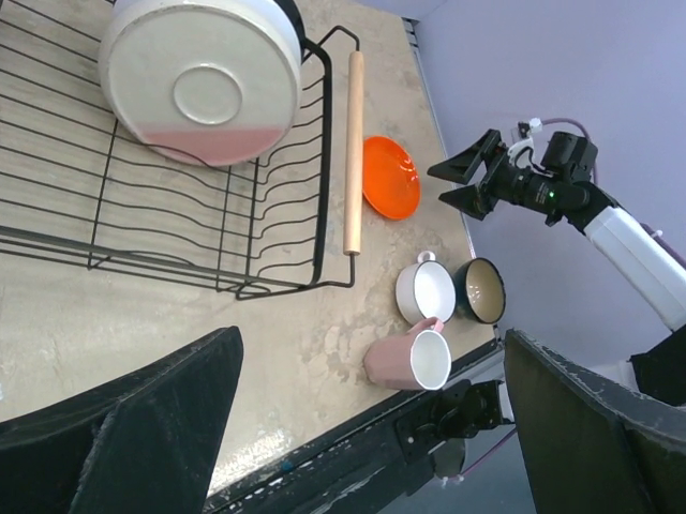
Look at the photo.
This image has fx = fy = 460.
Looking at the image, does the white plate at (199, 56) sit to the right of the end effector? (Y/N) N
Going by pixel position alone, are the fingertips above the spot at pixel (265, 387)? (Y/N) Y.
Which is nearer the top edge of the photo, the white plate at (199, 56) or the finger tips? The white plate at (199, 56) is nearer the top of the photo than the finger tips.
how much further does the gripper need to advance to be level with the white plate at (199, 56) 15.2 inches along the approach axis.
